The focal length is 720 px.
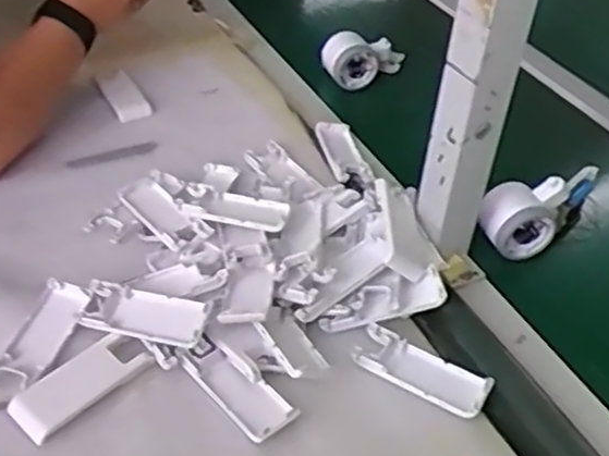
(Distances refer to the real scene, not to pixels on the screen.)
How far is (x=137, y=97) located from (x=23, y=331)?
343 mm

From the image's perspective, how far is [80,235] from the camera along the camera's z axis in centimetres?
62.4

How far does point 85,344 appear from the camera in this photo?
21.04 inches

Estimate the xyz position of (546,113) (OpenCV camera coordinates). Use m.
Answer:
(0.243, -0.115, 0.726)

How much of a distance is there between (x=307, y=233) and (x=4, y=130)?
36.8 cm

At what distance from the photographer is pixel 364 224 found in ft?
2.085

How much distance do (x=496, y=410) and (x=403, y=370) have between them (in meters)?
0.073

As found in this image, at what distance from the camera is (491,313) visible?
24.40 inches

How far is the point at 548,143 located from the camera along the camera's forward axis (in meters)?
0.743

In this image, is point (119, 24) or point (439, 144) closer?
point (439, 144)

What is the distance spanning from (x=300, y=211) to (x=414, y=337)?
15.2cm

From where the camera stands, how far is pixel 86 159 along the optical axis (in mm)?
724

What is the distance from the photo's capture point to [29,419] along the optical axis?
0.495 metres

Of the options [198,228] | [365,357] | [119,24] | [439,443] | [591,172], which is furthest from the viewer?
[119,24]

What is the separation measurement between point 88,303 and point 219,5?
613 mm

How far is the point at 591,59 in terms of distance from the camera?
6.820ft

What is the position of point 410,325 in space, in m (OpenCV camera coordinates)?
(0.087, 0.081, 0.589)

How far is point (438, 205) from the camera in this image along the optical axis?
618 mm

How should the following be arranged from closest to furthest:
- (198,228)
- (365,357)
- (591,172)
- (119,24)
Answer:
(365,357)
(198,228)
(591,172)
(119,24)

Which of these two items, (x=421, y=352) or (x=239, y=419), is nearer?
(x=239, y=419)

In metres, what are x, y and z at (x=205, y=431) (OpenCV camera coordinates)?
(-0.072, 0.149, 0.520)

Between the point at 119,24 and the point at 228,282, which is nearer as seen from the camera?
the point at 228,282

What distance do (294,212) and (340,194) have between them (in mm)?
52
